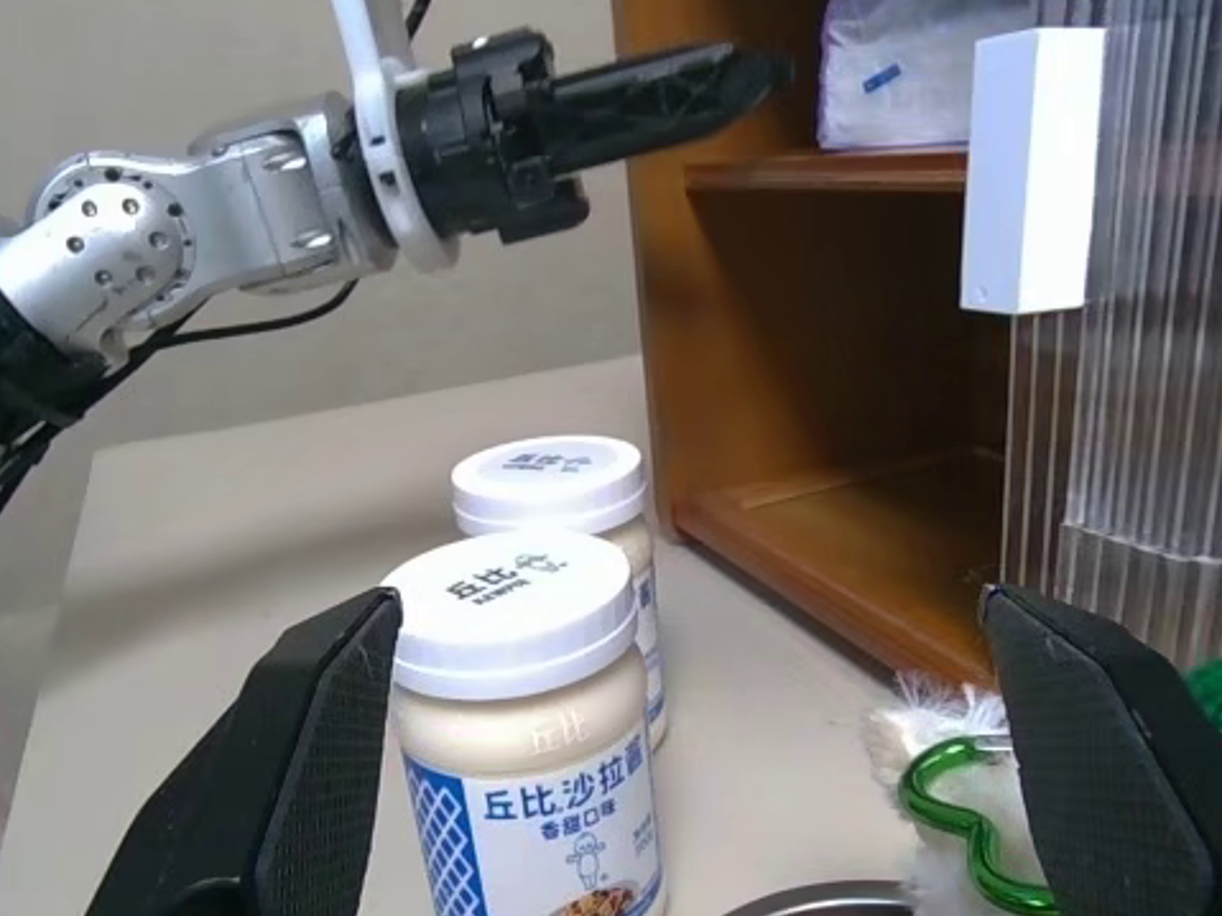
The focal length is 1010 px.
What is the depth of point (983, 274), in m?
0.232
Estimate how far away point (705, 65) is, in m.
0.301
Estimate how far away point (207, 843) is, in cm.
7.0
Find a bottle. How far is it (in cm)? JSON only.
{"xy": [519, 677], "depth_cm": 20.5}
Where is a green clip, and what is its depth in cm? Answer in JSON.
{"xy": [1008, 894], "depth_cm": 13.0}
